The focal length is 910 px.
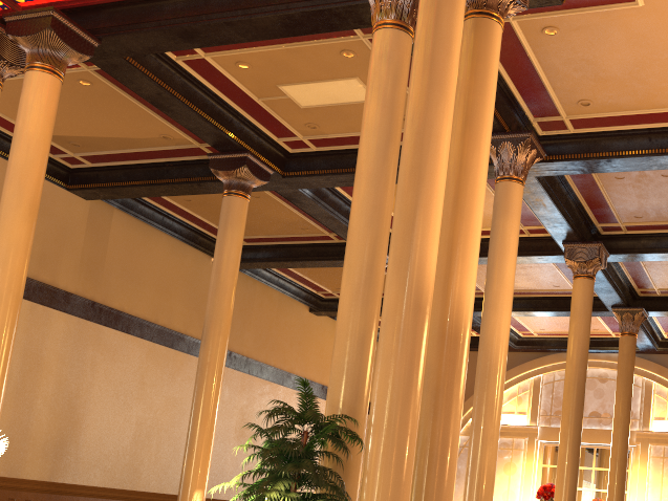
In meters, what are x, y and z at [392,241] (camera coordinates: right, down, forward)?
(0.42, -0.06, 6.60)

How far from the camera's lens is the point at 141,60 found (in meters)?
11.1

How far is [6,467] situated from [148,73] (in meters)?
6.58

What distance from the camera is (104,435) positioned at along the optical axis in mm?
15937

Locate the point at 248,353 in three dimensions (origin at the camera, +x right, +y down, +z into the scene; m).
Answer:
(-1.76, 2.20, 19.69)

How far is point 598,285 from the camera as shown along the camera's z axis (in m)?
16.7

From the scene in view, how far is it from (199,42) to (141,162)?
480 cm

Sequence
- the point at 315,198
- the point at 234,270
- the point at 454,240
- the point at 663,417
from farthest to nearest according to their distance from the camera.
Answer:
the point at 663,417, the point at 315,198, the point at 234,270, the point at 454,240

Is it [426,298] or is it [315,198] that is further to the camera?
[315,198]

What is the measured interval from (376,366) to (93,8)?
5931 millimetres

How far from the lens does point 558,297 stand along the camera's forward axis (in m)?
18.9

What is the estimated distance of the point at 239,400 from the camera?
761 inches

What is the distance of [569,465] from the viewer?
44.4 ft

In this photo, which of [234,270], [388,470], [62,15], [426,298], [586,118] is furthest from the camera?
[234,270]

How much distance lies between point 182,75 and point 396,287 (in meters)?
6.08

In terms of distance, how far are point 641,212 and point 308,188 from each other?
5055mm

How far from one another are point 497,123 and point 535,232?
187 inches

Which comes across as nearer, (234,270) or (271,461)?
(271,461)

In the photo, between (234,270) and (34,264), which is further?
(34,264)

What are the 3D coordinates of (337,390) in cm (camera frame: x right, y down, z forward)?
(4, 112, 735)

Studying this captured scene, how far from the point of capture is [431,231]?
6556mm

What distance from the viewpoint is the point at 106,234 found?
16292mm

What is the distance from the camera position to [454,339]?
23.1 ft
